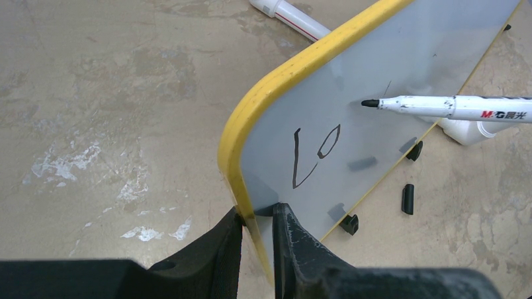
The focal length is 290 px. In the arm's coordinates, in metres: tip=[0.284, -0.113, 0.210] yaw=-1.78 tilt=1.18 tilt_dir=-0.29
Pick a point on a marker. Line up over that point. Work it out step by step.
Marker: at (474, 108)
Where the gripper would land: (262, 207)
Gap right in the picture ≈ 0.073 m
Gap up in the picture ≈ 0.031 m
Picture right, in the arm's axes = (cos(yaw), sin(yaw)) = (cos(-1.78), sin(-1.78)) = (-0.208, -0.978)
Picture up, in the arm's axes = (-sin(yaw), cos(yaw)) = (0.978, -0.208)
Move = gap right · picture right + gap up · picture up = 0.073 · (-0.208, -0.978) + 0.031 · (0.978, -0.208) = (0.015, -0.078) m
Goal = tip + move = (0.284, -0.113) + (0.015, -0.078) = (0.299, -0.191) m
Length of the move = √(0.015² + (-0.078)²) = 0.079 m
Lined up to begin with (within 0.02 m)? 0.079 ≥ 0.02, so no
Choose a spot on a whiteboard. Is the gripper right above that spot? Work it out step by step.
Whiteboard: at (325, 145)
Where the gripper would land: (262, 207)
Gap right in the picture ≈ 0.027 m
Gap up in the picture ≈ 0.028 m
Picture right, in the arm's axes = (cos(yaw), sin(yaw)) = (cos(-1.78), sin(-1.78)) = (-0.208, -0.978)
Picture up, in the arm's axes = (-sin(yaw), cos(yaw)) = (0.978, -0.208)
Move = gap right · picture right + gap up · picture up = 0.027 · (-0.208, -0.978) + 0.028 · (0.978, -0.208) = (0.022, -0.032) m
Goal = tip + move = (0.284, -0.113) + (0.022, -0.032) = (0.306, -0.145) m
Length of the move = √(0.022² + (-0.032)²) = 0.039 m
Lined up (within 0.02 m)? 0.039 ≥ 0.02, so no
